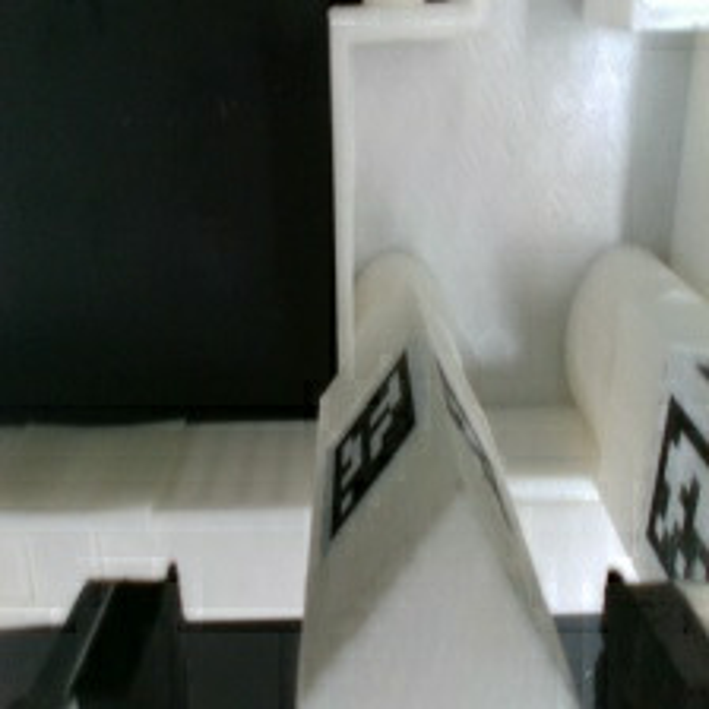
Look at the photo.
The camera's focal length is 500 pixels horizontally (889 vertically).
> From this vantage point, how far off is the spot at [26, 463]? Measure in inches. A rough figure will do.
6 inches
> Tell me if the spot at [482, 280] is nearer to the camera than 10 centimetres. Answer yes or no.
no
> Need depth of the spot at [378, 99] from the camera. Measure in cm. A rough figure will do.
14 centimetres
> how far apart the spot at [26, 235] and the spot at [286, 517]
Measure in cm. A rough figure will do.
9 centimetres
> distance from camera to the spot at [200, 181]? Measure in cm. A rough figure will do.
14 centimetres
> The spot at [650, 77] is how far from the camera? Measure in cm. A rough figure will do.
14 centimetres
